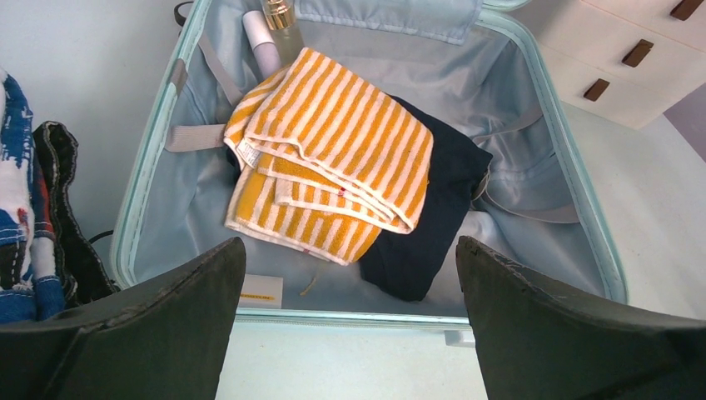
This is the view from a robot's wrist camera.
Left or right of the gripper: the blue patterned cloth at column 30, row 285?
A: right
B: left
B
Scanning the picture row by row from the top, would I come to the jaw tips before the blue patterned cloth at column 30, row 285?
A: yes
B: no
A
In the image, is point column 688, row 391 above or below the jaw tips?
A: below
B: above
A
